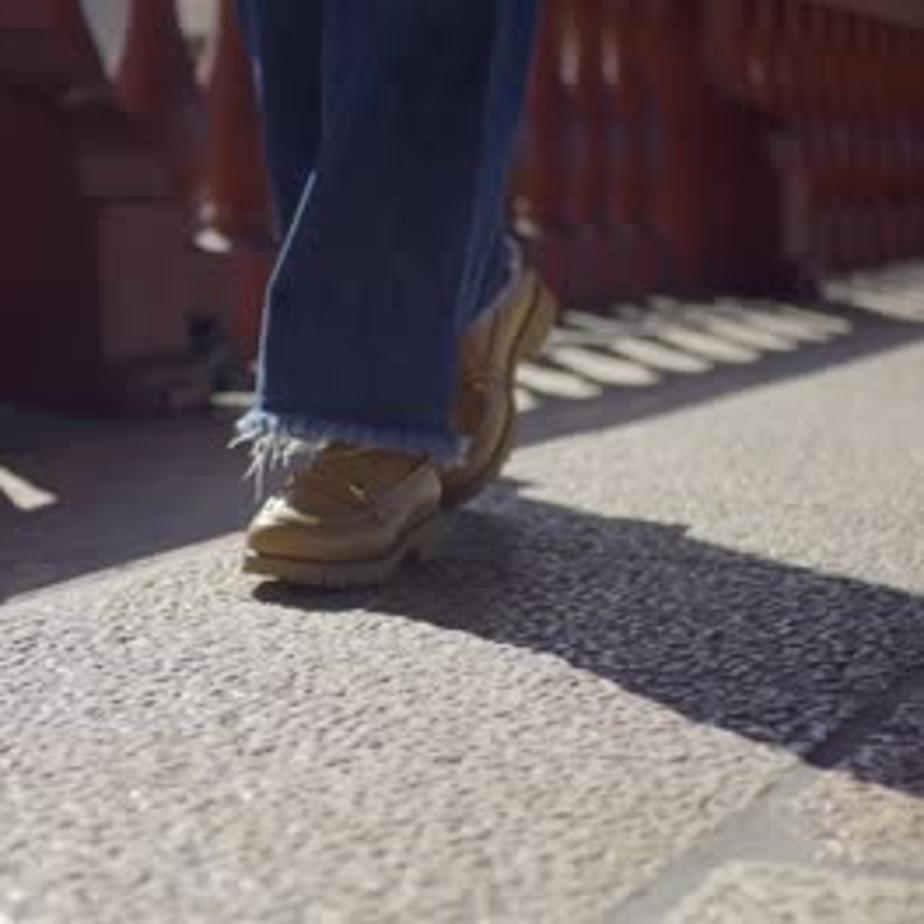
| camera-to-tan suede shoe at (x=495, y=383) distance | 3.17 m |
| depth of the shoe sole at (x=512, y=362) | 3.22 m |
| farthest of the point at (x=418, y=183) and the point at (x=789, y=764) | the point at (x=418, y=183) |
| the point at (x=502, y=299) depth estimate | 3.20 m |
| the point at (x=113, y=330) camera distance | 4.04 m |
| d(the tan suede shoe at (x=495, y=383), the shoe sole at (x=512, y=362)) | 0.06 m |
